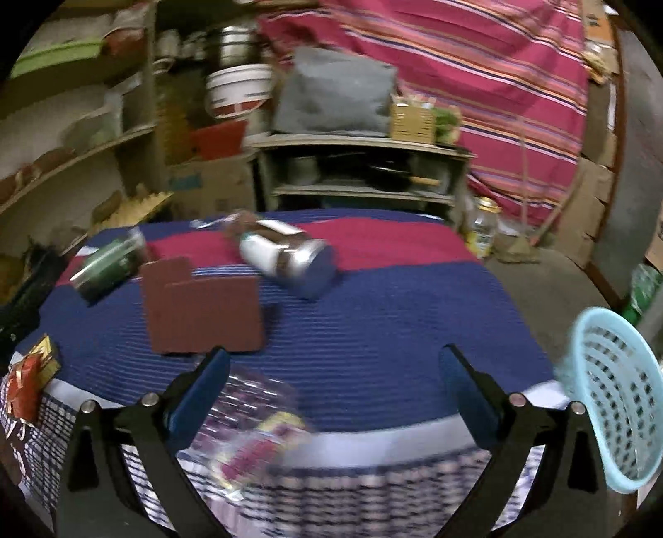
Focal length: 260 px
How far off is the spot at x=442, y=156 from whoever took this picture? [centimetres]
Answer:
The spot at x=442, y=156 sits about 79.9 centimetres away.
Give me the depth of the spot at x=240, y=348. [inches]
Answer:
7.5 inches.
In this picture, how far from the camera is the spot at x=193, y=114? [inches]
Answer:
It's 33.3 inches away.
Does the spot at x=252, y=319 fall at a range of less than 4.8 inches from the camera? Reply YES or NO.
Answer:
NO
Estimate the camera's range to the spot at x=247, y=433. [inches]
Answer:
Somewhere near 5.4 inches.
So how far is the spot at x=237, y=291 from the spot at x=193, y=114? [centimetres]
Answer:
I get 110.7 centimetres.
